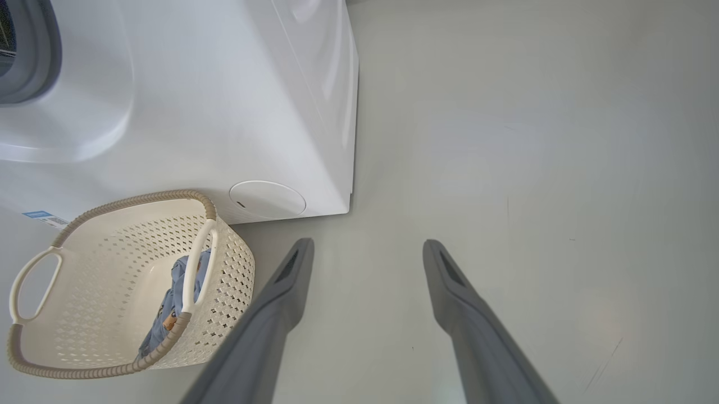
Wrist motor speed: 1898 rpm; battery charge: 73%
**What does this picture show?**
It shows a gripper's two fingers over a pale floor, with a laundry basket holding some fabric beside a white appliance with a round door.

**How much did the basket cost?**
The photo can't tell that.

**In three-dimensional space, how far apart are the machine seen at <225, 113> and the round cover seen at <266, 200>?**
~157 mm

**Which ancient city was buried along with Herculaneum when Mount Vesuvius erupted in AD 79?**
Pompeii was buried by that eruption.

**i need the depth for the round cover seen at <266, 200>**
~391 mm

**Give me the range from the camera to the basket seen at <130, 203>.**
~383 mm

**So how far away from us is the machine seen at <225, 113> in this picture?**
~256 mm

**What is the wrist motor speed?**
1898 rpm.

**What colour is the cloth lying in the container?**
The cloth is blue.

